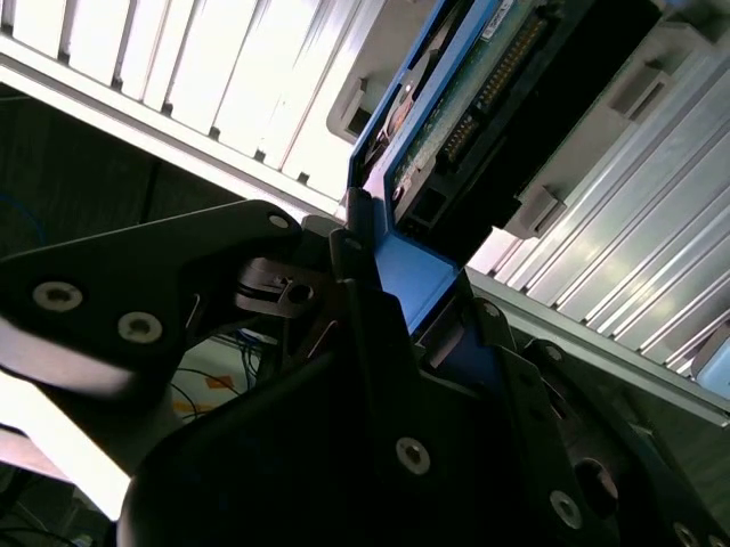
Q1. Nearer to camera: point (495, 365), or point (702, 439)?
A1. point (495, 365)

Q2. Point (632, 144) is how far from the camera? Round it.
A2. about 36 centimetres

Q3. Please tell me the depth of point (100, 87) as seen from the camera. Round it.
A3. about 35 centimetres

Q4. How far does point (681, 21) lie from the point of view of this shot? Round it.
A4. about 30 centimetres

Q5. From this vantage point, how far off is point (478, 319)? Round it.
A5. about 12 centimetres

